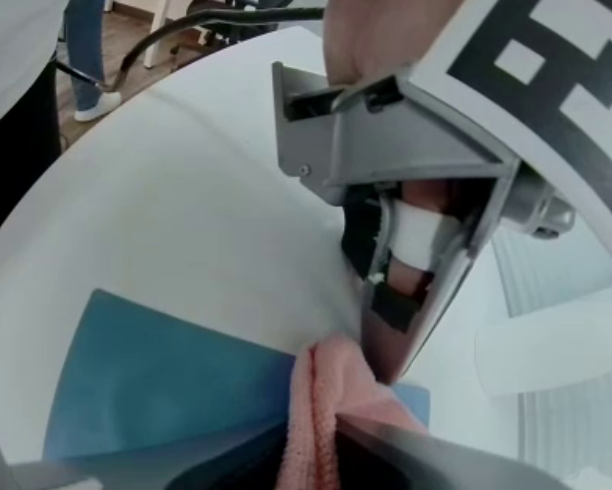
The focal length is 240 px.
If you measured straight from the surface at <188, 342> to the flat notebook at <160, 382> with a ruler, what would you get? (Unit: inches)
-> 0.8 in
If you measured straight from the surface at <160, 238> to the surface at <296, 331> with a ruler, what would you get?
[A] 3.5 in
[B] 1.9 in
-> [A]
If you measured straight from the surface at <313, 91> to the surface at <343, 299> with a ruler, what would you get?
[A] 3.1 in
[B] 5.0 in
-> [B]
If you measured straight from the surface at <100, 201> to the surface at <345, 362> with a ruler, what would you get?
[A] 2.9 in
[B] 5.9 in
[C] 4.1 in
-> [B]
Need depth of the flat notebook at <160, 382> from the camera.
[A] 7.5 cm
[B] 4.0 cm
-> [A]
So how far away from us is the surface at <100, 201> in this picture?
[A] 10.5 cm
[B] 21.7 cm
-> [A]
